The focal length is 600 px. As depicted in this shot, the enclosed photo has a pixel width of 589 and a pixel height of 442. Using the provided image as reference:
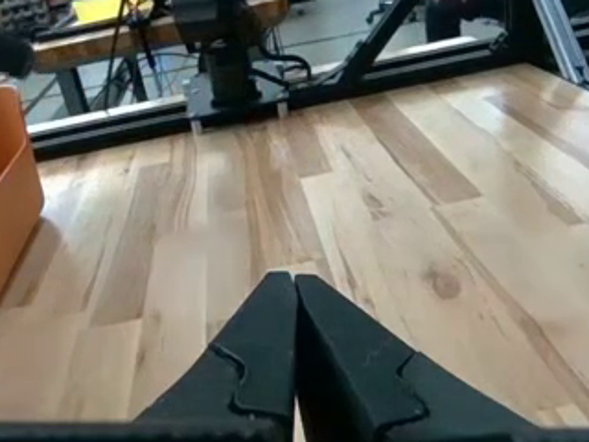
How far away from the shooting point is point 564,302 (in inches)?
14.19

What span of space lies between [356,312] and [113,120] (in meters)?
0.767

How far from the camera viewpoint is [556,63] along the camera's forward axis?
0.742 metres

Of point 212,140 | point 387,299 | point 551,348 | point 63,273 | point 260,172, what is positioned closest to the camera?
point 551,348

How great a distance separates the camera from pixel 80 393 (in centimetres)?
35.3

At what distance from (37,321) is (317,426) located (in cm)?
39.5

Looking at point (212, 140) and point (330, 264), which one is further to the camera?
point (212, 140)

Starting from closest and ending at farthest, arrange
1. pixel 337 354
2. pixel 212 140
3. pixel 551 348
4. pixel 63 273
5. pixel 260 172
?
pixel 337 354 < pixel 551 348 < pixel 63 273 < pixel 260 172 < pixel 212 140

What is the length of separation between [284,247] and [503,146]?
0.240 meters

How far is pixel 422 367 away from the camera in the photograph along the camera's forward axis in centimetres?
7.2

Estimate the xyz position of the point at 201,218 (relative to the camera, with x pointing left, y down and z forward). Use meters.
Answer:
(0.085, -0.003, 0.535)

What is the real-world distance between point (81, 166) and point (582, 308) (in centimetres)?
56.9

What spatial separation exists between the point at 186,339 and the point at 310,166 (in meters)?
0.262

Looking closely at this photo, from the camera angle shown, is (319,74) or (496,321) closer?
(496,321)

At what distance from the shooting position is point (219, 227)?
20.23 inches

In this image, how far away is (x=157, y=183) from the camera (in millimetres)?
630

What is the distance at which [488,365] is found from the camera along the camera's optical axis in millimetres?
325

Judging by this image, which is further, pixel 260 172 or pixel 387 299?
pixel 260 172

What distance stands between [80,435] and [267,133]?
0.679 meters

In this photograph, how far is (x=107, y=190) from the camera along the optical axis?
0.632m

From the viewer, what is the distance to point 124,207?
0.589 m

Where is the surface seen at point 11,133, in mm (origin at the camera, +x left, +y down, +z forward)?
(283, -87, 572)

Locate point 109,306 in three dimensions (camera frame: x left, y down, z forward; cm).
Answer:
(13.7, 6.3, 43.1)
